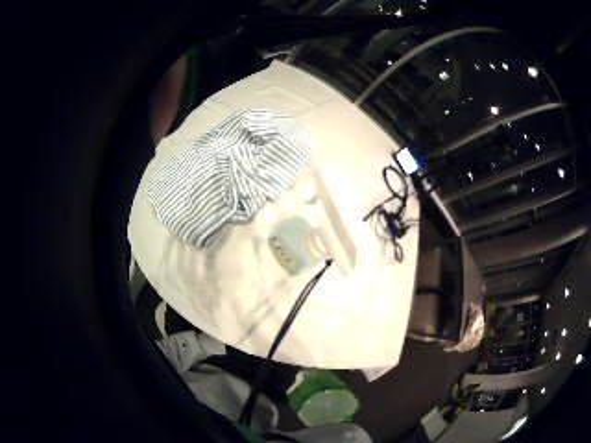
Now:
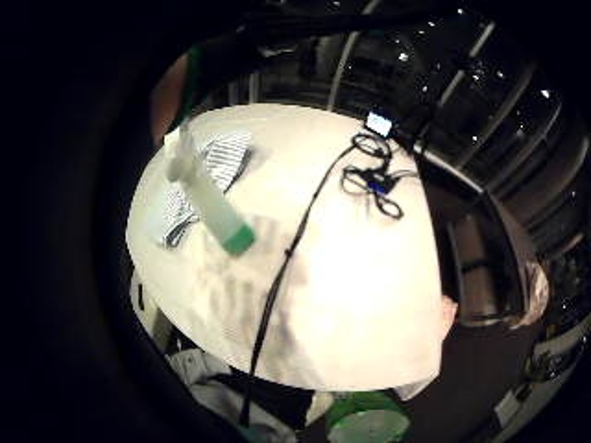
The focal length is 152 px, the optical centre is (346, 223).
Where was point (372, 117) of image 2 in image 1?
[403, 151]
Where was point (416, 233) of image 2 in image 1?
[405, 272]
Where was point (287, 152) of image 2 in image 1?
[334, 168]
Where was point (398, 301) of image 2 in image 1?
[385, 317]
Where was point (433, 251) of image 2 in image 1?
[410, 287]
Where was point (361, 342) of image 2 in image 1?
[362, 340]
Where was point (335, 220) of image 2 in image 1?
[364, 256]
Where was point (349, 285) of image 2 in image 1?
[364, 304]
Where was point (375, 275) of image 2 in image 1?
[378, 299]
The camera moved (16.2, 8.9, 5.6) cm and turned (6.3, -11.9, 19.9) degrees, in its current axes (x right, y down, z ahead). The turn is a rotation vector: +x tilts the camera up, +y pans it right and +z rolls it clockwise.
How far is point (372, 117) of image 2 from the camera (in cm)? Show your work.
Same point in image 1: (403, 151)
Lens distortion: too large to triangulate
Depth by eye ≈ 51.4 cm
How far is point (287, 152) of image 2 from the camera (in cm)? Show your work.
Same point in image 1: (334, 168)
Lens distortion: too large to triangulate
Depth by eye ≈ 34.6 cm
